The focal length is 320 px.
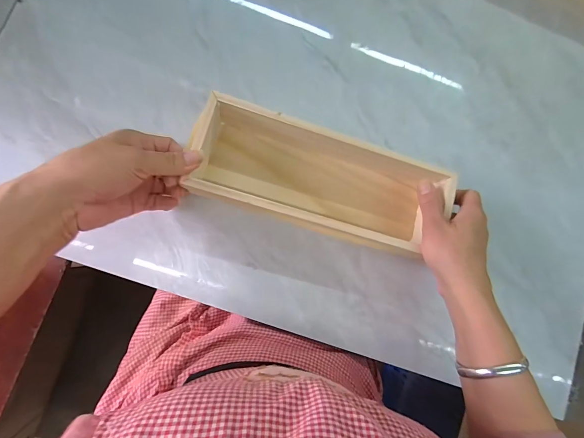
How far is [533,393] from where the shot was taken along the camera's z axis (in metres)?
0.28

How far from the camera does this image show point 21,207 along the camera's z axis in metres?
0.22

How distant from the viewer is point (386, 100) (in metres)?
0.41

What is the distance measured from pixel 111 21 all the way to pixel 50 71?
0.294 feet

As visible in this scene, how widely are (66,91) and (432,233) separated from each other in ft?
1.40

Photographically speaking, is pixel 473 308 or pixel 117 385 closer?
pixel 473 308

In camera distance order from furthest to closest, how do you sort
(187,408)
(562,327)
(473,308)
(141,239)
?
(562,327)
(141,239)
(473,308)
(187,408)

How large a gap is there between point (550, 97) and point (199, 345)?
57.5 centimetres

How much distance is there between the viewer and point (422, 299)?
0.40 metres

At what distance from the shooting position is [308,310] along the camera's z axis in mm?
376

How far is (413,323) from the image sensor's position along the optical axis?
1.287ft

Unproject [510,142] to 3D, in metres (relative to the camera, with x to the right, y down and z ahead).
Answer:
(0.302, -0.106, 0.434)

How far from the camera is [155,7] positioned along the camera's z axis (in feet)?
1.24

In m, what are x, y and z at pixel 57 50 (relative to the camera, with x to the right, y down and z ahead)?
(-0.262, -0.188, 0.356)

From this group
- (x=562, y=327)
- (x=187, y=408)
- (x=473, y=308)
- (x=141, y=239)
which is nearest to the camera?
(x=187, y=408)

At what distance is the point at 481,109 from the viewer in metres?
0.43

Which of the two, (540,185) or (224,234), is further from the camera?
(540,185)

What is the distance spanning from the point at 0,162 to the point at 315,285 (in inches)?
14.64

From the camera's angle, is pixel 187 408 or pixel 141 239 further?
pixel 141 239

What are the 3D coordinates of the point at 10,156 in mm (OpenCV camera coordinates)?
(-305, -67, 345)

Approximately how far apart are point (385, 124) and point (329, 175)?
0.10 metres

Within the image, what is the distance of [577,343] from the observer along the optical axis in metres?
0.42

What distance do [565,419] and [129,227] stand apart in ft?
1.96
